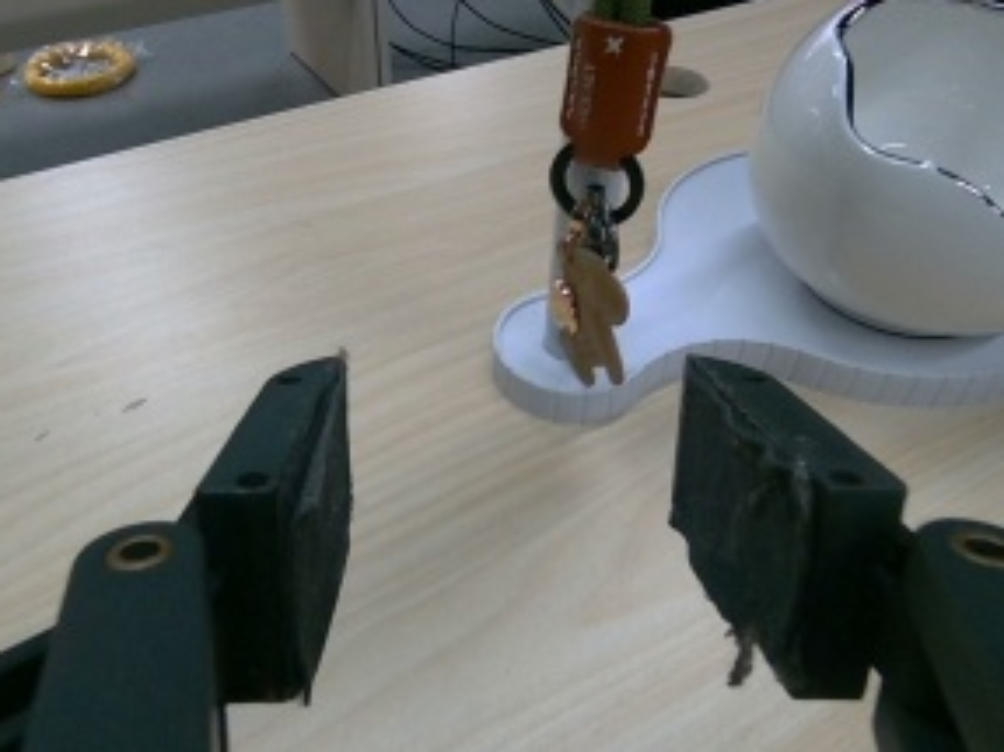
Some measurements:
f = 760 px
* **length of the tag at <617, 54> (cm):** 3.7
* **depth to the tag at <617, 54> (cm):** 19.2
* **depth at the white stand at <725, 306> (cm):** 30.4
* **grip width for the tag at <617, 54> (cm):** 2.3
